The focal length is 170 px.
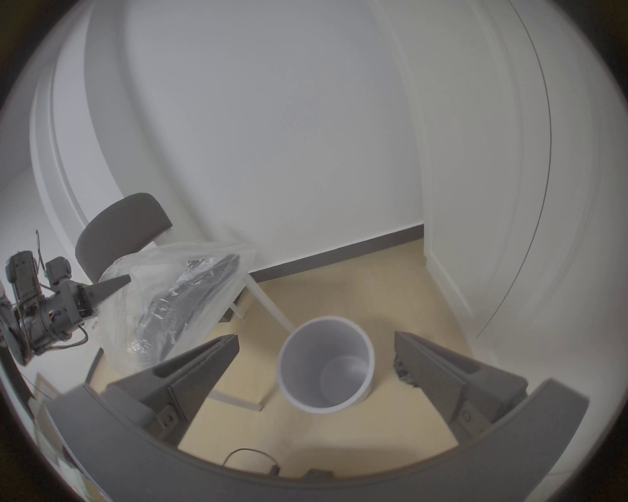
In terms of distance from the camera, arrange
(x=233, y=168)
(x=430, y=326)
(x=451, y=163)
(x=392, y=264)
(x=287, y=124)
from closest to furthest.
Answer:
(x=451, y=163)
(x=430, y=326)
(x=287, y=124)
(x=233, y=168)
(x=392, y=264)

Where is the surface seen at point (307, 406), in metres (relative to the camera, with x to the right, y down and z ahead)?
(-0.015, 0.304, 0.258)

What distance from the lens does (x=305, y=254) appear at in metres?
0.92

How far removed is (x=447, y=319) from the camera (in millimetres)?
478

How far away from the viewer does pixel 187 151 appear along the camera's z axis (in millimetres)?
591

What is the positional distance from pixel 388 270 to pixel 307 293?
411 millimetres

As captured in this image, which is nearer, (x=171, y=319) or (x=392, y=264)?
(x=171, y=319)

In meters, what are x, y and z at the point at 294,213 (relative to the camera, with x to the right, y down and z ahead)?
(-0.099, -0.180, 0.778)

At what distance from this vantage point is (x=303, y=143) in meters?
0.60

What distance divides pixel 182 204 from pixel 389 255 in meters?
1.14

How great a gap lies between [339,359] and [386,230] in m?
0.62

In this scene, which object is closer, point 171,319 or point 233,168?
point 171,319

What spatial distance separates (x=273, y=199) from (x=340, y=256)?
458 mm

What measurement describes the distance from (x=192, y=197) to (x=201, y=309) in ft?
2.25

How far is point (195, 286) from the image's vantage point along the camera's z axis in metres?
0.38

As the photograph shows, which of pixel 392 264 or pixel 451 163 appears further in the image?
pixel 392 264

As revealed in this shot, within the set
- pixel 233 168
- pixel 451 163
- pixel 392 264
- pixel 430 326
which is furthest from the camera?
pixel 392 264

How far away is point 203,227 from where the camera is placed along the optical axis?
0.83m

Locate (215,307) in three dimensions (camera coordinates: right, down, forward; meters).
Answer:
(-0.247, 0.137, 0.366)

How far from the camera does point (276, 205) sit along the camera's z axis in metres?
0.76

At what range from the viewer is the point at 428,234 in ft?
1.77

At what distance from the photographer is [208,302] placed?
0.35 meters

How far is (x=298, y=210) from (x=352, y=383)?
0.72 meters
